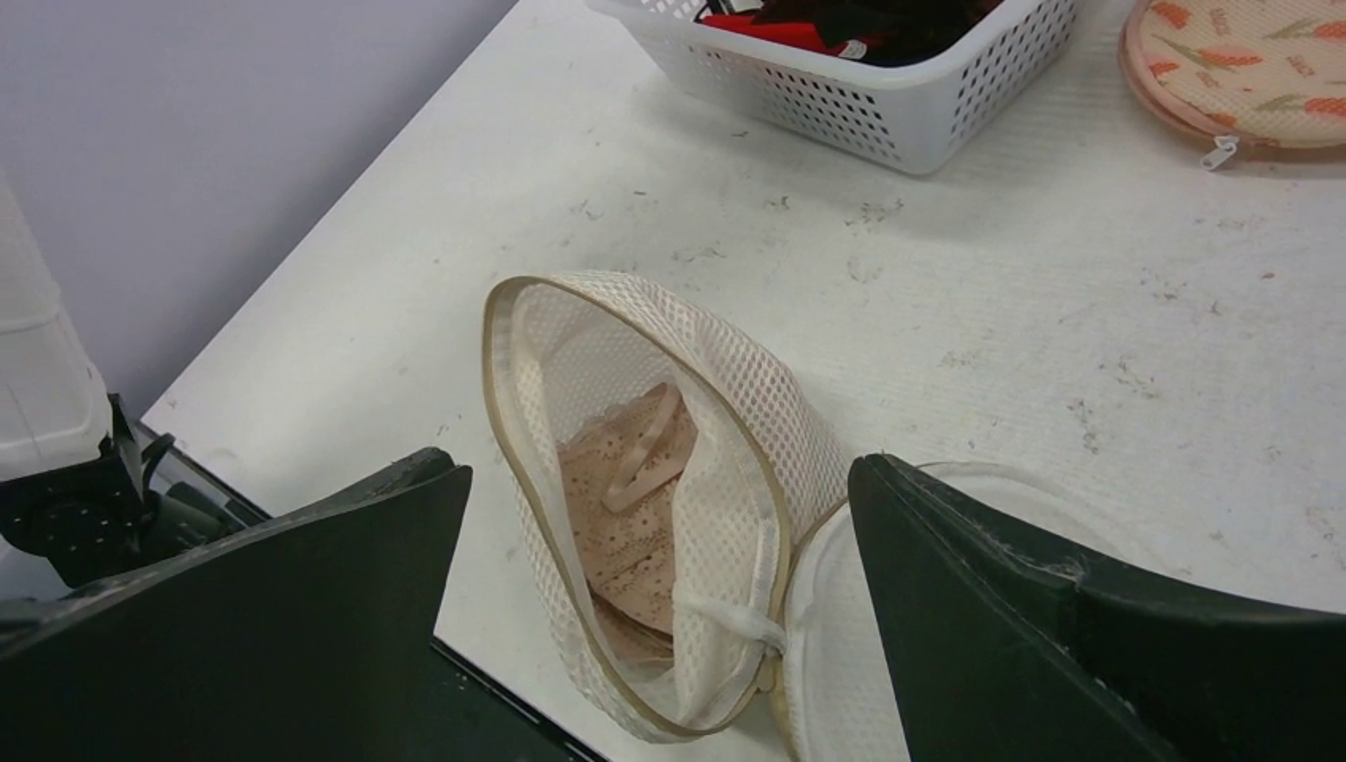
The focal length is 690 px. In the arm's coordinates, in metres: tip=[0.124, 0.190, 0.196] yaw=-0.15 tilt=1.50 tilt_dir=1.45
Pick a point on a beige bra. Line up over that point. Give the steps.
Beige bra: at (624, 459)
Where the gripper would land: (795, 633)
Error right in the image ≈ -0.082 m
Error up in the image ≈ 0.102 m
Image right, in the arm's axes = (cos(yaw), sin(yaw)) = (cos(-0.15), sin(-0.15)) = (0.989, -0.149)
Image up, in the arm's axes = (-sin(yaw), cos(yaw)) = (0.149, 0.989)
Move = error right · image right + error up · image up = -0.082 · (0.989, -0.149) + 0.102 · (0.149, 0.989) = (-0.066, 0.113) m
Goal = tip + move = (0.124, 0.190) + (-0.066, 0.113) = (0.058, 0.303) m
Length of the move = √((-0.066)² + 0.113²) = 0.131 m
Lined up before the move (within 0.02 m)? 0.131 ≥ 0.02, so no
